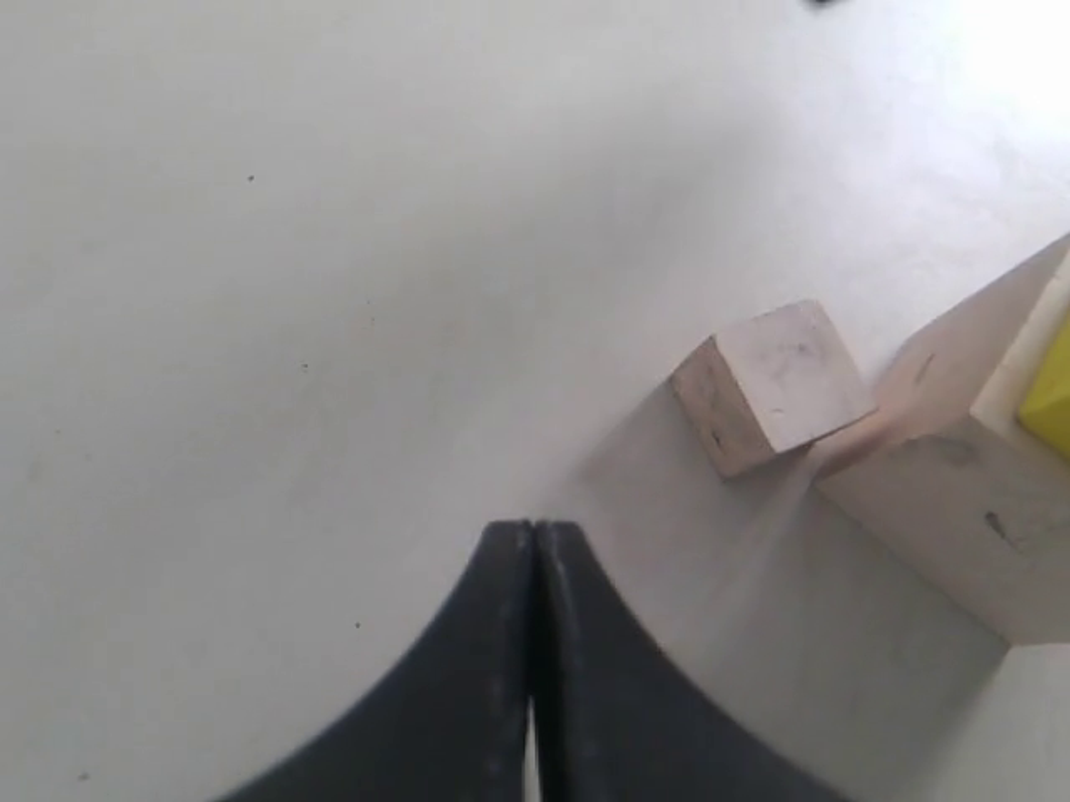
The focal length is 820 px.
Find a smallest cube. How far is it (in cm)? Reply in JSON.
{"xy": [773, 385], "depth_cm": 24.0}
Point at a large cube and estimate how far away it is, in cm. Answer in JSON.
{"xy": [962, 492], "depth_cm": 22.5}
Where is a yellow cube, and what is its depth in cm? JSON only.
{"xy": [1054, 393], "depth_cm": 19.3}
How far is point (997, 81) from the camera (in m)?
0.360
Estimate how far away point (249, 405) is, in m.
0.252
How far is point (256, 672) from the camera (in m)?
0.226
